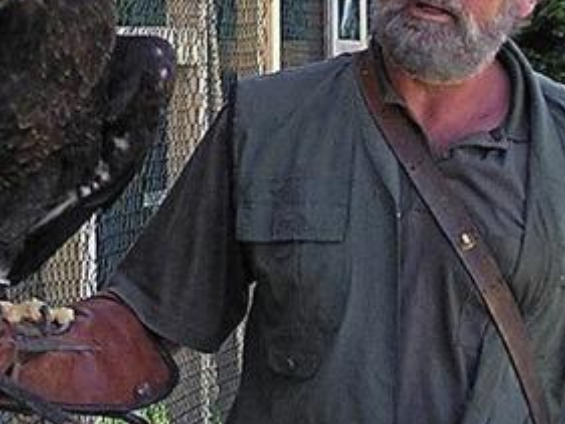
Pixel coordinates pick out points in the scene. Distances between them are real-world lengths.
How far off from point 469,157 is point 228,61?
3705mm

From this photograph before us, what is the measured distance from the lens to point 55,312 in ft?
10.2

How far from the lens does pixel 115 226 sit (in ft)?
17.4

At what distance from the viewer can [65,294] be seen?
191 inches

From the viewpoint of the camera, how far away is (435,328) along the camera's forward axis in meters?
2.82

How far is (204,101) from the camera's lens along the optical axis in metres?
5.63

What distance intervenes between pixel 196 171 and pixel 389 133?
0.31m

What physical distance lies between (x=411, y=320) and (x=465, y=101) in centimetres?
35

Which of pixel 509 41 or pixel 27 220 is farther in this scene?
pixel 27 220

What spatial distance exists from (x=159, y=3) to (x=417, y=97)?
2603 millimetres

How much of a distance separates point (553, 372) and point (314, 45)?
4.60m

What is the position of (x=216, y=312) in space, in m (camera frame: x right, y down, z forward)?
(-0.10, 0.15, 2.96)

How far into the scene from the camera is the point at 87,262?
192 inches

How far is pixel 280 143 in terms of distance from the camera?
9.53 feet

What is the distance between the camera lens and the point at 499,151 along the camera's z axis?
289cm

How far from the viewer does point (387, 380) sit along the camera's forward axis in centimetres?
281

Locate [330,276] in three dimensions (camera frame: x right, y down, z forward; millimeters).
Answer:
(69, 92, 2819)

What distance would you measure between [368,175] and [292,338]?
26 cm

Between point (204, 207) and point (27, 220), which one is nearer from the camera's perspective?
point (204, 207)

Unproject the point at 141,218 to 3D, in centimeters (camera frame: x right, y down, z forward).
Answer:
(-39, 2, 550)
